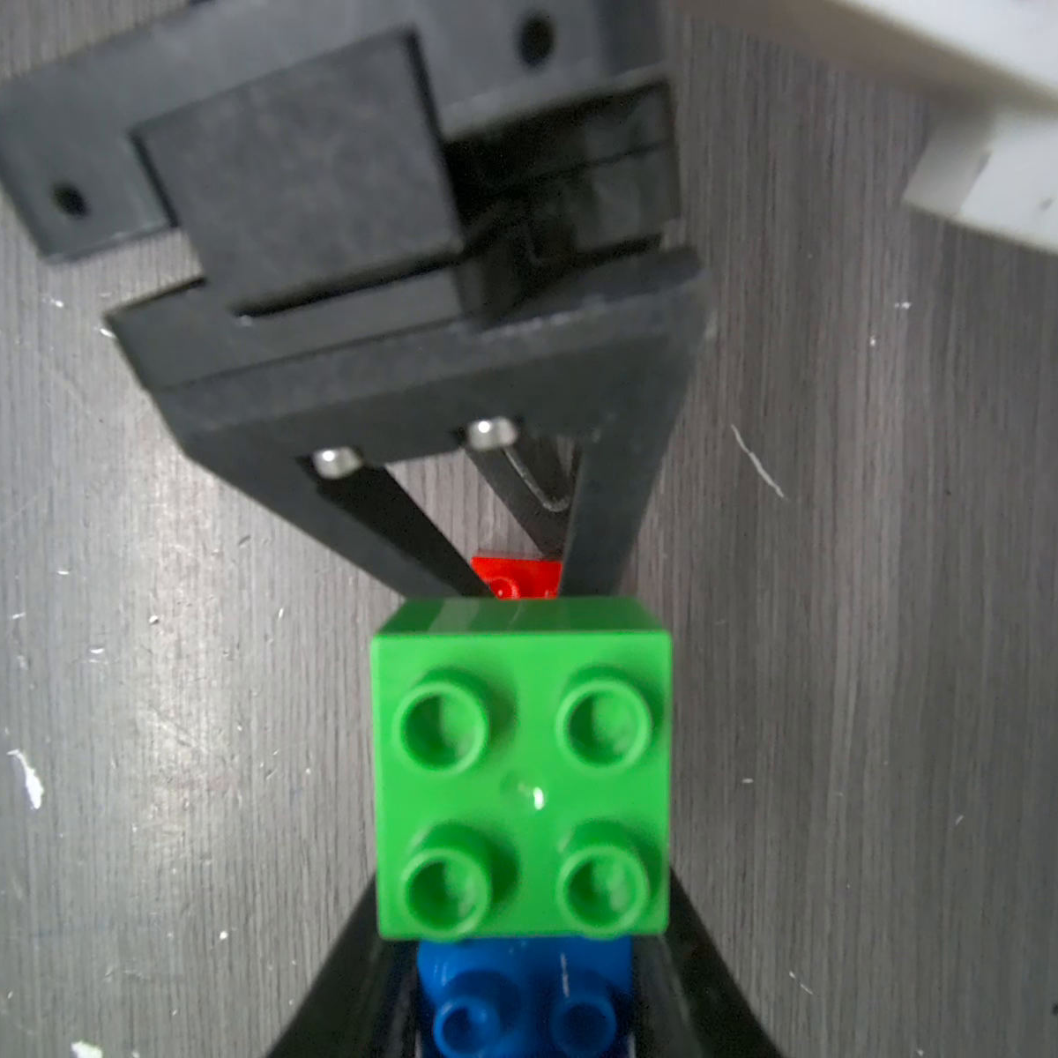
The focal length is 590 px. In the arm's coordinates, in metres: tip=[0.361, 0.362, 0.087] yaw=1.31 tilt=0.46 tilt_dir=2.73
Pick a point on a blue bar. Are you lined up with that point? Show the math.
Blue bar: pixel (521, 998)
Spot straight below the gripper: (548, 871)
Error right in the image ≈ -0.004 m
Error up in the image ≈ -0.007 m
Image right, in the arm's axes = (cos(yaw), sin(yaw)) = (cos(1.31), sin(1.31)) = (0.258, 0.966)
Image up, in the arm's axes = (-sin(yaw), cos(yaw)) = (-0.966, 0.258)
Move = error right × image right + error up × image up = -0.004 × (0.258, 0.966) + (-0.007) × (-0.966, 0.258) = (0.006, -0.006) m
Goal = tip + move = (0.361, 0.362) + (0.006, -0.006) = (0.367, 0.356) m
Distance to move = √(0.006² + (-0.006)²) = 0.008 m
Lined up (within 0.02 m)? 0.008 < 0.02, so yes
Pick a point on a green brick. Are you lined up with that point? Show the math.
Green brick: pixel (517, 765)
Spot straight below the gripper: (548, 871)
Error right in the image ≈ -0.005 m
Error up in the image ≈ 0.027 m
Image right, in the arm's axes = (cos(yaw), sin(yaw)) = (cos(1.31), sin(1.31)) = (0.258, 0.966)
Image up, in the arm's axes = (-sin(yaw), cos(yaw)) = (-0.966, 0.258)
Move = error right × image right + error up × image up = -0.005 × (0.258, 0.966) + 0.027 × (-0.966, 0.258) = (-0.027, 0.002) m
Goal = tip + move = (0.361, 0.362) + (-0.027, 0.002) = (0.334, 0.364) m
Distance to move = √((-0.027)² + 0.002²) = 0.027 m
Lined up (within 0.02 m)? 0.027 ≥ 0.02, so no
